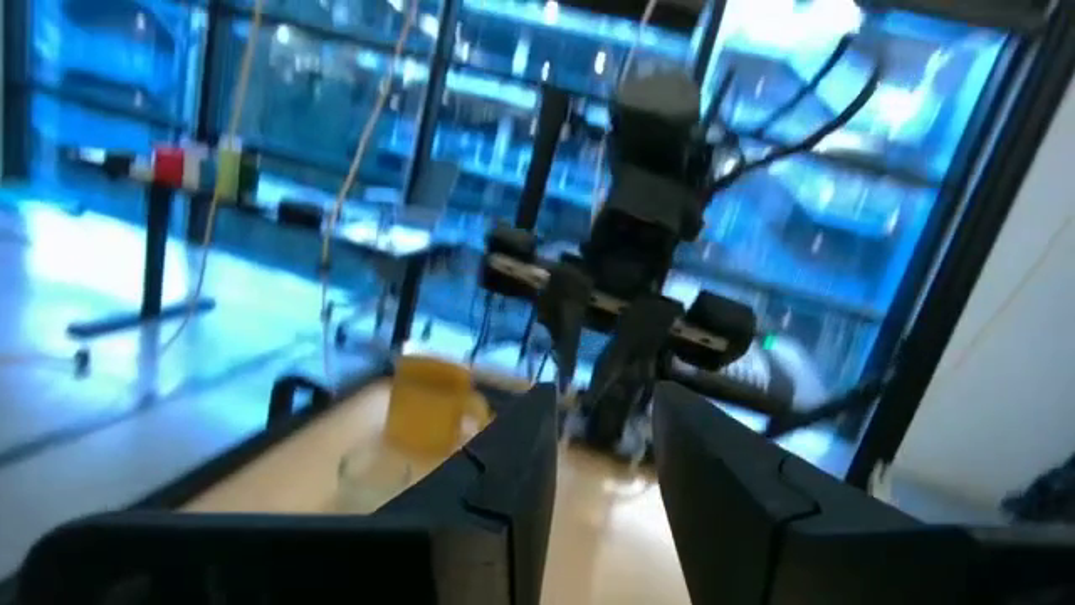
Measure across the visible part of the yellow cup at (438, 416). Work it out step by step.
Actual span ≈ 12.0 cm
Edge pixels: (432, 455), (447, 362)
Apparent span = √((447 − 432)² + (455 − 362)²) = 94 px
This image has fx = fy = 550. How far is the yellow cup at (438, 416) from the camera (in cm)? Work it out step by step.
Distance = focal length × actual span ÷ apparent span = 550 × 12.0 ÷ 94 = 70.2 cm
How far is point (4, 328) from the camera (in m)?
2.38
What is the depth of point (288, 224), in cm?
222.4
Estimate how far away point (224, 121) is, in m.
3.75
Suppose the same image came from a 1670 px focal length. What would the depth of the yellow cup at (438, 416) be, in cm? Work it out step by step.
Distance = focal length × actual span ÷ apparent span = 1670 × 12.0 ÷ 94 = 213.2 cm
